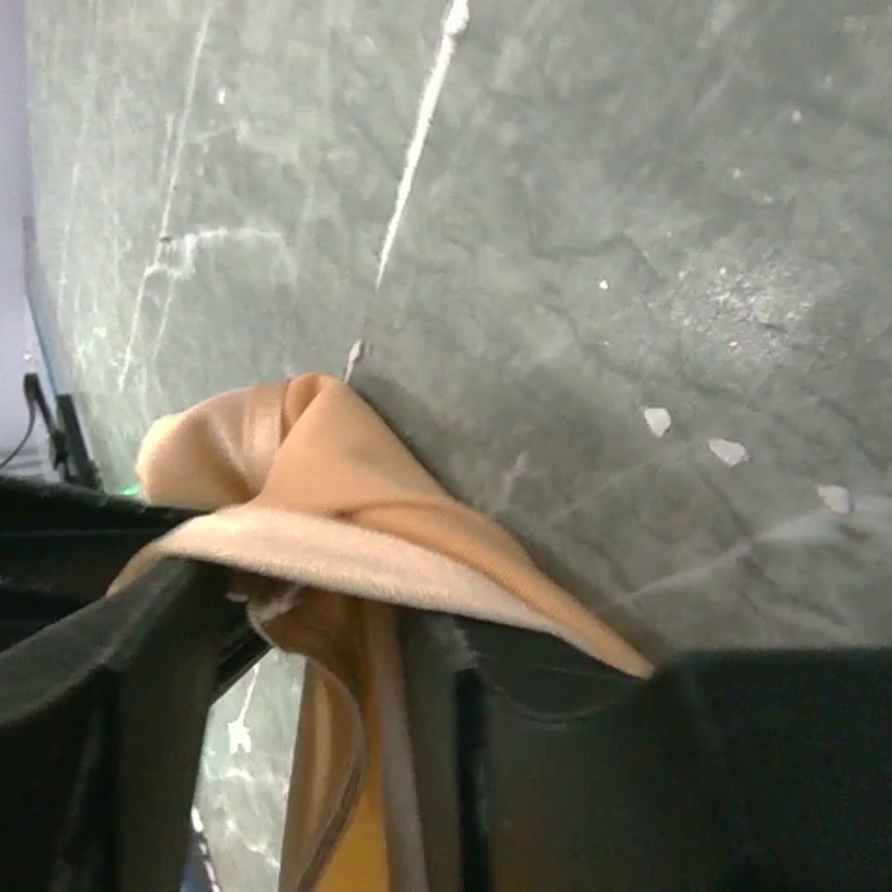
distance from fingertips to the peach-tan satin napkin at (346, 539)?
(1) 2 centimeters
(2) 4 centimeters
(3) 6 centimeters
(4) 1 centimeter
1
